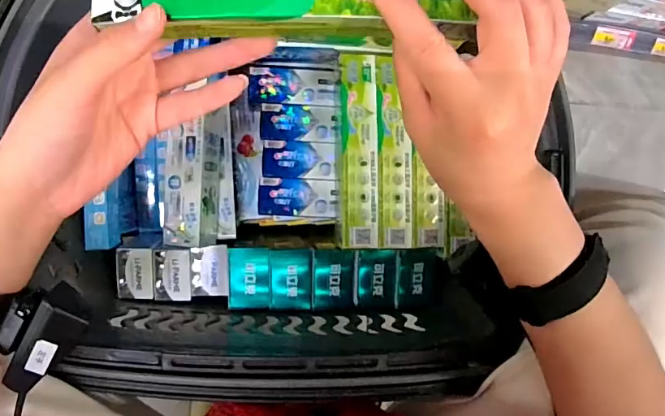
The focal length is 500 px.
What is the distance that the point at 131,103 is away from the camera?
23.0cm

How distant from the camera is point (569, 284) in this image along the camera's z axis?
0.251 m

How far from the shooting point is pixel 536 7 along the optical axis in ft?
0.603

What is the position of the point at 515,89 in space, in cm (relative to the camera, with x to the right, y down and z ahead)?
(7.7, -4.7, 19.5)

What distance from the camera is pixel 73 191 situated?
216mm

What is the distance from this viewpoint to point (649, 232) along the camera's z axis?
0.981 ft

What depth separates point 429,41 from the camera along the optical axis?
191mm

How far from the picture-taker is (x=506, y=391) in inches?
13.52

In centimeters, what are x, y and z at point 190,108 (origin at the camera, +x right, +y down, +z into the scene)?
(-6.7, -4.7, 22.7)

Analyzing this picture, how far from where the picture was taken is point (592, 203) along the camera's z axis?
38.7cm

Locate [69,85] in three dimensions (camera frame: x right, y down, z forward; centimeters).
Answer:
(-10.6, -4.9, 17.8)

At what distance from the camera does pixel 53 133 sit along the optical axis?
185mm
